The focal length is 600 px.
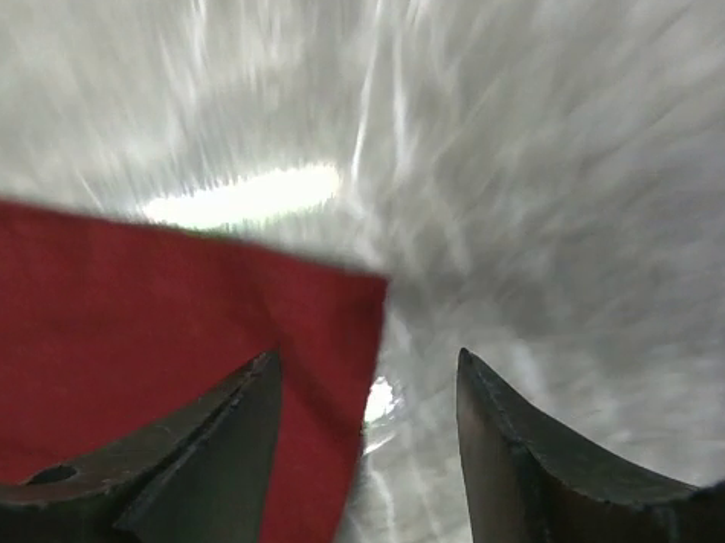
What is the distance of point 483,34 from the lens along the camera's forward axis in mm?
145

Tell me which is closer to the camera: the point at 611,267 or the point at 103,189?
the point at 611,267

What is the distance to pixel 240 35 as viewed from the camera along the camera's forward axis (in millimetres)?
160

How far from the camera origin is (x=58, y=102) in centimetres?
17.9

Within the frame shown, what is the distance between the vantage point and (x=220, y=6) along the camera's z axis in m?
0.160

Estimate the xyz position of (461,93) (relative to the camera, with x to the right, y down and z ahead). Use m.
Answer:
(0.025, -0.044, 0.149)

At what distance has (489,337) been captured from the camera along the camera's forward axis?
163 mm

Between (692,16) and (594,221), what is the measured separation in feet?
0.165

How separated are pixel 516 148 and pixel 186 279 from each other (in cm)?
10.3

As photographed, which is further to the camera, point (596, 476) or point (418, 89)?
point (418, 89)

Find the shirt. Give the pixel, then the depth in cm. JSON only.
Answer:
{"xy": [70, 327], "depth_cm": 19.8}

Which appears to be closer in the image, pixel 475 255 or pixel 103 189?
pixel 475 255

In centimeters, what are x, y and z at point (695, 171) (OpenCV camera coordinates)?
(7.9, -2.4, 14.0)

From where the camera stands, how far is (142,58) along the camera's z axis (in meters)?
0.169

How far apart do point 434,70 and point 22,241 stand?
14.0cm

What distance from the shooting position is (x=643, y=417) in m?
0.158

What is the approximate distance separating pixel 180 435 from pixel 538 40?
0.117 m

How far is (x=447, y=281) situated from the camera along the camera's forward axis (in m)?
0.162
